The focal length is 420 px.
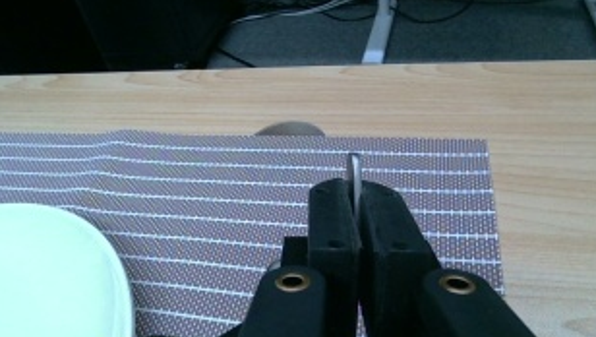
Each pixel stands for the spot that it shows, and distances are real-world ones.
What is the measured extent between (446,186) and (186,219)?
13.0 cm

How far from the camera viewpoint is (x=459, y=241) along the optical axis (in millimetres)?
177

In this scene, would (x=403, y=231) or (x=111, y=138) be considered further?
(x=111, y=138)

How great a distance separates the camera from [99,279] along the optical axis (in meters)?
0.18

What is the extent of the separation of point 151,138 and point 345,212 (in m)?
0.21

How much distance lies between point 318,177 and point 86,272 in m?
0.12

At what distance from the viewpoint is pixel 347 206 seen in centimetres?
9.2

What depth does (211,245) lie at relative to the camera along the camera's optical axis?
0.20 meters

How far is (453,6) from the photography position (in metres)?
1.58

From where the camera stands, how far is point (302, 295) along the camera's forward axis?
0.07 metres

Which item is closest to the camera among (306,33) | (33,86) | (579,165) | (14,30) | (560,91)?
(579,165)

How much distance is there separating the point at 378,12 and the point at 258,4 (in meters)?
0.59

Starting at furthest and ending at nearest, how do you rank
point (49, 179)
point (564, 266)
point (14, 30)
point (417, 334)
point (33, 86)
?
point (14, 30) > point (33, 86) > point (49, 179) > point (564, 266) > point (417, 334)

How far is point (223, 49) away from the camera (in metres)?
1.67

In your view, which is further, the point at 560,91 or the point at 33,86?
the point at 33,86

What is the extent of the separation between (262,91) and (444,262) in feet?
0.55

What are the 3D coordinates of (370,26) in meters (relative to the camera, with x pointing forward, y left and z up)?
(1.587, -0.273, 0.531)

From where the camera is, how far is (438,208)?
0.19m

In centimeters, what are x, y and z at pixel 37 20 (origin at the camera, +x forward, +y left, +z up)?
(132.0, 78.7, 44.7)

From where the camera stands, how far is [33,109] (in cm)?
32.4

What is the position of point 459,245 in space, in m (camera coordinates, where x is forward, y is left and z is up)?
(0.176, -0.069, -0.033)

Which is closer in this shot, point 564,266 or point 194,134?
point 564,266
